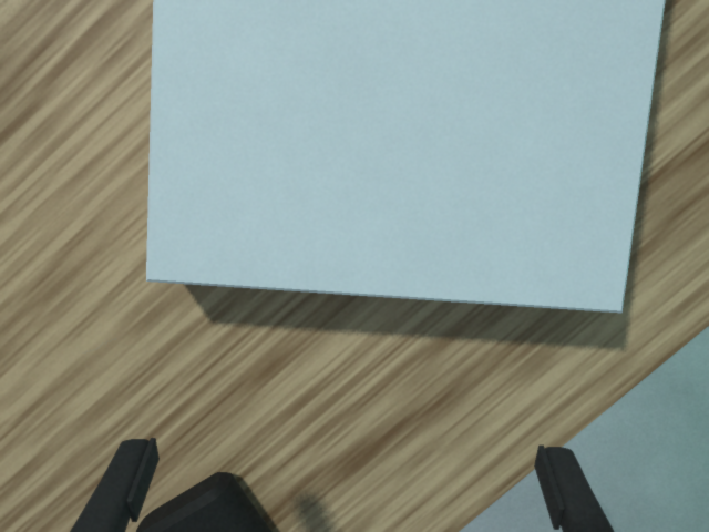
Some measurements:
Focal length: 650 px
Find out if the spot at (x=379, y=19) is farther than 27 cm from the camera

Nope

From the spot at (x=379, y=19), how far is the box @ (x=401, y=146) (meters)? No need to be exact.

Around 0.03 m.

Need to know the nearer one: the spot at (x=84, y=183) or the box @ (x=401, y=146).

Should be the box @ (x=401, y=146).

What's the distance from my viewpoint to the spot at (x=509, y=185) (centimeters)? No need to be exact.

The camera is 18 cm from the spot at (x=509, y=185).

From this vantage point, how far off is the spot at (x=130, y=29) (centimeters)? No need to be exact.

Close to 20 cm.

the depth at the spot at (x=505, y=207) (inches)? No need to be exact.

Approximately 7 in.

